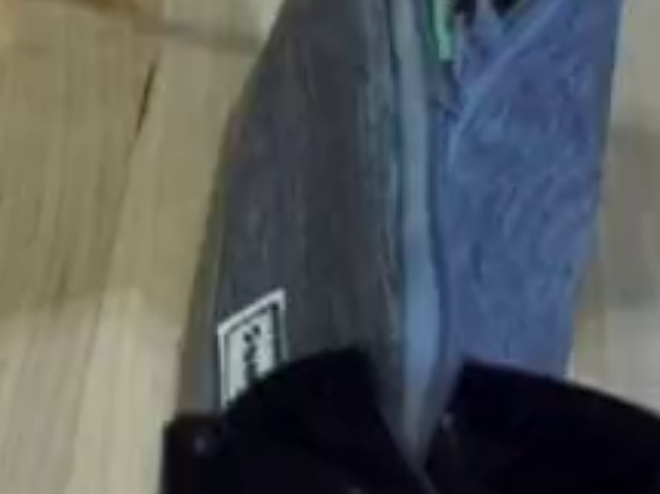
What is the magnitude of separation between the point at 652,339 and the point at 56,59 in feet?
0.615

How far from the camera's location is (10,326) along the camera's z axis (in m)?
0.274

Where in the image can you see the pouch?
[422,182]

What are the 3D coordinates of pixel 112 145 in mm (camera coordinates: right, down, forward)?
(-62, -29, 316)

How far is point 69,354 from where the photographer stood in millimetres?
274

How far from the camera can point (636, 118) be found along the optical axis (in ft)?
1.242

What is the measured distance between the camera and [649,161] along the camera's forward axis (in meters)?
0.368

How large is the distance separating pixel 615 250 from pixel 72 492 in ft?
0.576

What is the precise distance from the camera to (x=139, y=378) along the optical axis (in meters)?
0.276

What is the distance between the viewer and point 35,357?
0.271 m

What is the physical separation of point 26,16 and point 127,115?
4.8 cm

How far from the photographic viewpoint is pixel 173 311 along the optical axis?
29.0 cm

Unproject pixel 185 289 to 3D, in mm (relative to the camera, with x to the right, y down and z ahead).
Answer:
(-38, 11, 294)

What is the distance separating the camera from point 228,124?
33.2 centimetres
